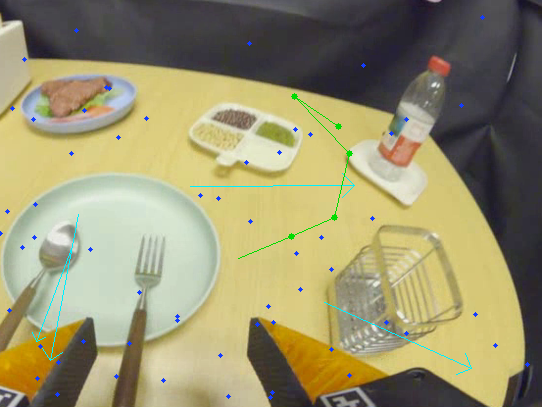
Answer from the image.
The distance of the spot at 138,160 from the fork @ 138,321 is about 26.9 centimeters.
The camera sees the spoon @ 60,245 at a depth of 25.1 centimeters.
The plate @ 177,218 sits 32.0 centimeters from the camera.
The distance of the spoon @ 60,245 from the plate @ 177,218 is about 12.6 centimeters.
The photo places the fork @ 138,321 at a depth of 21.5 centimeters.
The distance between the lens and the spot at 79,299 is 22.5 centimeters.
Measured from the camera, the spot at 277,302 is 29.0 centimeters away.
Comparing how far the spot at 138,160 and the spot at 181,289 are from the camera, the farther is the spot at 138,160.
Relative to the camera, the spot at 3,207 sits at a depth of 26.8 centimeters.
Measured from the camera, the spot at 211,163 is 43.2 centimeters away.
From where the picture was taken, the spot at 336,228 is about 38.8 centimeters away.
